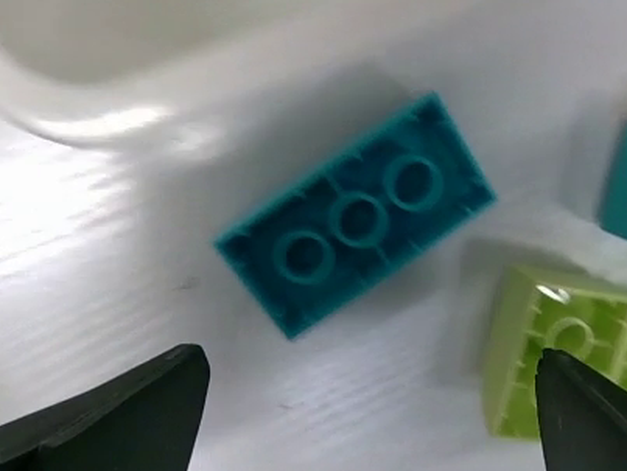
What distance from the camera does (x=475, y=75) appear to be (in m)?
0.16

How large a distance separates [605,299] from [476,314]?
0.04 m

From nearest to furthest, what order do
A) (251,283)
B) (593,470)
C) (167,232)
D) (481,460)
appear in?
(593,470)
(251,283)
(167,232)
(481,460)

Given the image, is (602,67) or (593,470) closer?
(593,470)

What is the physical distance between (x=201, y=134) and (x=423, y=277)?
0.07 m

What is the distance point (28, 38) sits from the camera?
0.15m

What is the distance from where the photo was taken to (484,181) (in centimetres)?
14.8

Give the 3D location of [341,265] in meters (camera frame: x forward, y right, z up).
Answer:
(0.151, 0.007, -0.007)

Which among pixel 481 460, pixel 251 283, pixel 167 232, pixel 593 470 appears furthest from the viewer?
pixel 481 460

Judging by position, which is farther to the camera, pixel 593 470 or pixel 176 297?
pixel 176 297

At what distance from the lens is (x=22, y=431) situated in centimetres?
9.6

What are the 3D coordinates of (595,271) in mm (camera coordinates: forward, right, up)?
(178, 86, -11)

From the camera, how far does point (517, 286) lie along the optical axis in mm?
169

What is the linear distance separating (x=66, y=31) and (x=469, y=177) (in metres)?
0.10

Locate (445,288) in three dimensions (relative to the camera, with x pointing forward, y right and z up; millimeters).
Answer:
(176, 39, -15)

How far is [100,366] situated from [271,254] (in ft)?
0.21

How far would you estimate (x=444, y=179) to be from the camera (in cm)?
14.9

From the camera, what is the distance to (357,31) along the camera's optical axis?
0.16m

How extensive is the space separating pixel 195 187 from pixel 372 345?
67 mm

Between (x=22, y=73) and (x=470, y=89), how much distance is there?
111 mm

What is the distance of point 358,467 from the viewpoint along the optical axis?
0.19 metres

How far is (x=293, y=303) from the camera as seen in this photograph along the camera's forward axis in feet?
0.50

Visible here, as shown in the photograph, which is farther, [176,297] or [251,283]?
[176,297]
